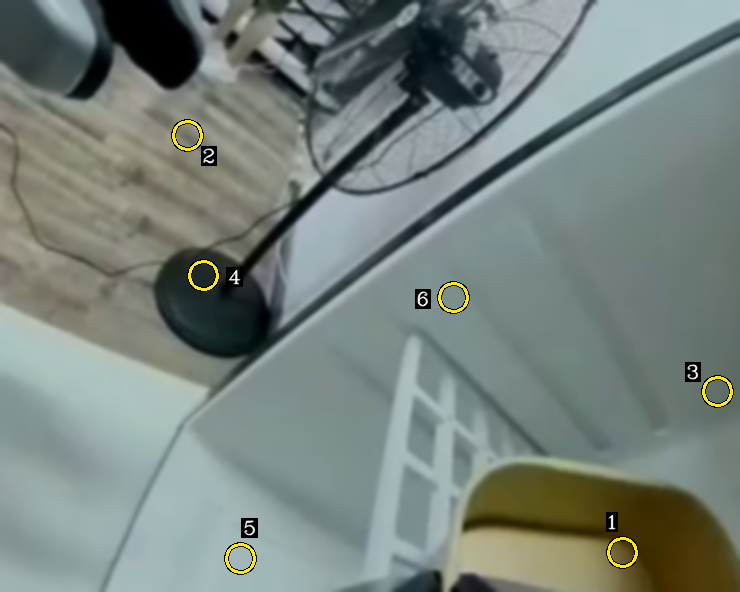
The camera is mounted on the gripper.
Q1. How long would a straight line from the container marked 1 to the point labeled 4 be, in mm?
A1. Best guess: 1380 mm.

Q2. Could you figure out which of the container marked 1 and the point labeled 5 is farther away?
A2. The point labeled 5, I'd say.

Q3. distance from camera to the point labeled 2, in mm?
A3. The depth is 1657 mm.

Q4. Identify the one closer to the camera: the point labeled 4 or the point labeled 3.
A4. the point labeled 3

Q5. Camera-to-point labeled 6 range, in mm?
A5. About 183 mm from the camera.

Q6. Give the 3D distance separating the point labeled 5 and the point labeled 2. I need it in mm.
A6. Just about 1761 mm.

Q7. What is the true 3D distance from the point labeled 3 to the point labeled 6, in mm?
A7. Straight line: 164 mm.

